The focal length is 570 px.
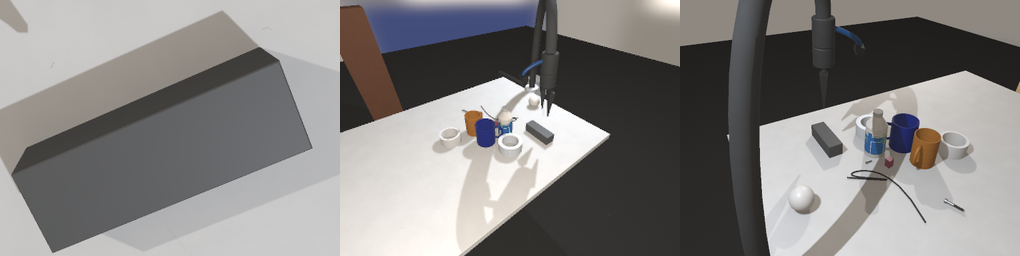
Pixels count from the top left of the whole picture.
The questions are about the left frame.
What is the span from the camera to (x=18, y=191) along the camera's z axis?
33.1 cm

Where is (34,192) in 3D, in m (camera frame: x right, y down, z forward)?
(-0.069, 0.033, 0.285)

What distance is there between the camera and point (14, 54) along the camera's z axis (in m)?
0.31

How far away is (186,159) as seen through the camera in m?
0.28

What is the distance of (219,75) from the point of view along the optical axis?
0.29 meters

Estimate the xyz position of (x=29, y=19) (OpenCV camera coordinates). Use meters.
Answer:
(-0.077, -0.059, 0.303)

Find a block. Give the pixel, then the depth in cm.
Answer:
(161, 149), 28.2 cm

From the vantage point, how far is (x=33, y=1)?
300 mm

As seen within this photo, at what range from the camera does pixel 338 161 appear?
1.109ft

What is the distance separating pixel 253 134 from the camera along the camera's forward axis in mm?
283

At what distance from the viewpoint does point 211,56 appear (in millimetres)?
315
